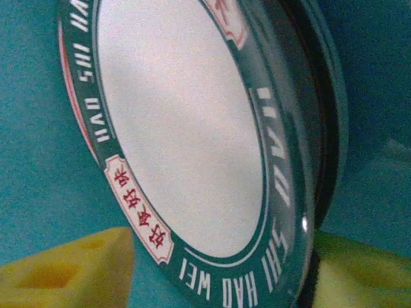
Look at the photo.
Does the bin located at (5, 93) lie on the left-hand or right-hand side of the gripper?

left

how far ahead along the gripper direction is the bin located at (5, 93)

~10.8 cm

In the picture from the camera on the wrist, what's the up/down difference between the bin located at (5, 93) and the gripper's direction line?

up 0.8 cm

